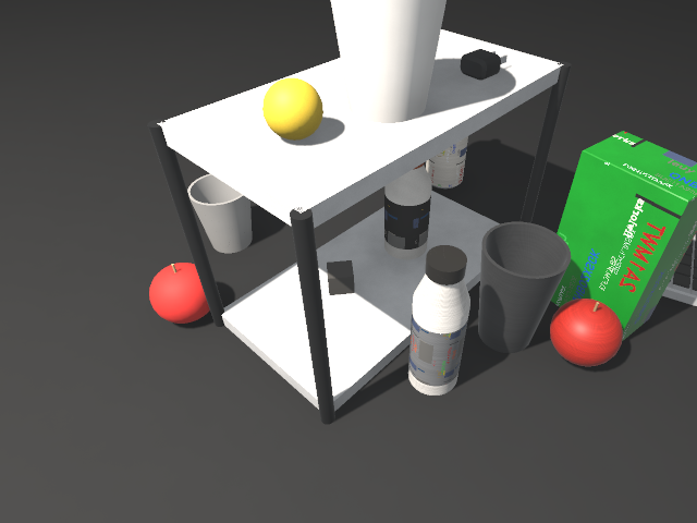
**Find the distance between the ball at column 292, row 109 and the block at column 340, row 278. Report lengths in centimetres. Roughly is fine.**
about 22 centimeters

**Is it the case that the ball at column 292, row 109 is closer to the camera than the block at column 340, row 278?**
yes

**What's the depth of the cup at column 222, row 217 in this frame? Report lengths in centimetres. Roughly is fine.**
about 55 centimeters

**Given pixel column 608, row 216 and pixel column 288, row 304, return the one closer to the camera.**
pixel column 608, row 216

